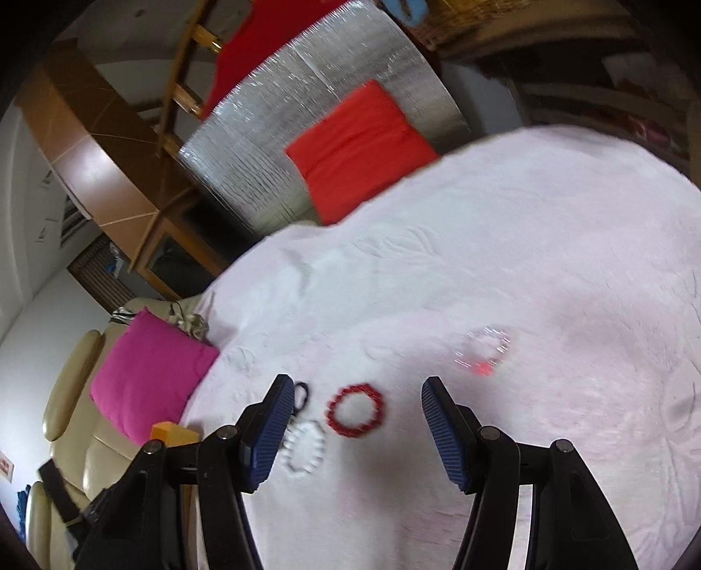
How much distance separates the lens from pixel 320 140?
757 mm

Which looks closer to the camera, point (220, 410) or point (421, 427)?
point (421, 427)

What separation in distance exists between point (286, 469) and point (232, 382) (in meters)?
0.259

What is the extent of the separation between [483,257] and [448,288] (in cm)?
5.4

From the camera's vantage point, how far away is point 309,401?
0.299m

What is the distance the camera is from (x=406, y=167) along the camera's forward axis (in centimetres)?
66.4

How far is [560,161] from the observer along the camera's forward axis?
0.268 meters

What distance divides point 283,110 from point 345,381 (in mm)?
932

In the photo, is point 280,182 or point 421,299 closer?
point 421,299

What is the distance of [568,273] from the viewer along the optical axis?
0.186 metres

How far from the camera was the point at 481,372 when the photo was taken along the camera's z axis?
0.193 meters

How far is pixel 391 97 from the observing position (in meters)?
0.671

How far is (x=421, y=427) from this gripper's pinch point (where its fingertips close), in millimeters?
103

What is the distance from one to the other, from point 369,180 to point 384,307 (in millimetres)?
527

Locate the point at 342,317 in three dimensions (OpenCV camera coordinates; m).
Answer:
(-0.016, 0.012, 0.361)

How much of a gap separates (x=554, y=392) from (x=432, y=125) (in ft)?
3.064

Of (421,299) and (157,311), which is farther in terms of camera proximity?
(157,311)

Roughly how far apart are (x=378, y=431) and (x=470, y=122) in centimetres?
102.9

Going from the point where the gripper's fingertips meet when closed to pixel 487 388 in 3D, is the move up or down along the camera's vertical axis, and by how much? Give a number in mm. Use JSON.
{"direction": "down", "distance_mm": 25}

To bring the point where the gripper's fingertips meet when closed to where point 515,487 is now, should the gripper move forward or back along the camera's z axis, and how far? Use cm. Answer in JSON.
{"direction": "back", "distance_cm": 8.1}

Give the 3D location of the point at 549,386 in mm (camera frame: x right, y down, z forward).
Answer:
(139, 55, 150)

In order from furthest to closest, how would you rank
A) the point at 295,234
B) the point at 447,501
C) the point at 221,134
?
the point at 221,134 > the point at 295,234 > the point at 447,501

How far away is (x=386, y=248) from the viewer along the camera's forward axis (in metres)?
0.409

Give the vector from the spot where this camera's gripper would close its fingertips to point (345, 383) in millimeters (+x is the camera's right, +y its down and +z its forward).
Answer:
(-12, 43, 152)

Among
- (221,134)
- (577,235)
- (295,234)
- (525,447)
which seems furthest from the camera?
(221,134)

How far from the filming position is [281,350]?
414mm

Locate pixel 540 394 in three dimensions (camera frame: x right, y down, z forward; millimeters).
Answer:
(132, 61, 151)
